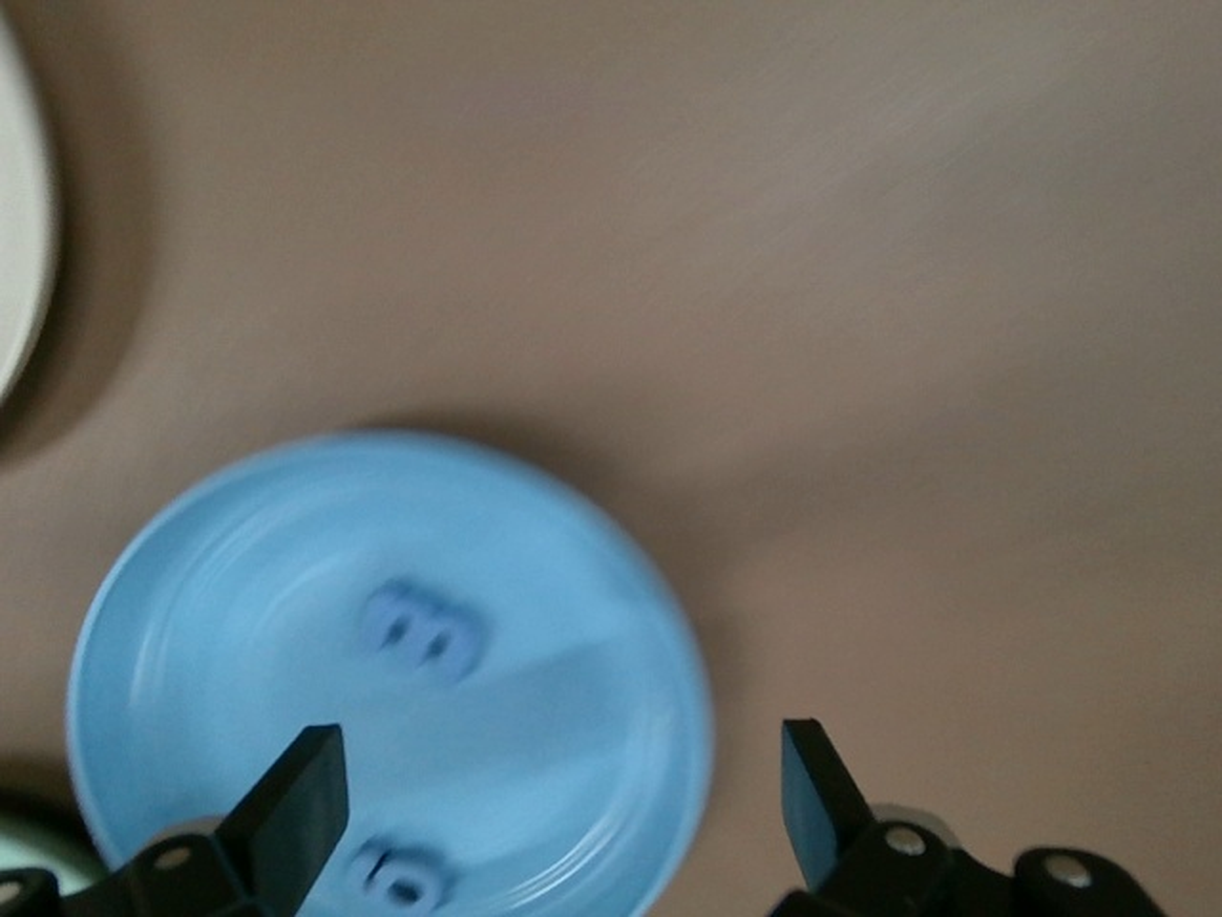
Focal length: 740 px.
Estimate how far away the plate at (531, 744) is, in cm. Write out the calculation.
Actual size: about 18.3 cm
Edge pixels: (73, 674), (701, 674)
Size in the image = 701 - 73 = 628 px
Depth = focal length * actual size / size in the image = 740 * 18.3 / 628 = 21.6 cm
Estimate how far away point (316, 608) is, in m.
0.22
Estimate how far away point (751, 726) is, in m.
0.24
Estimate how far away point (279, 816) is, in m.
0.12
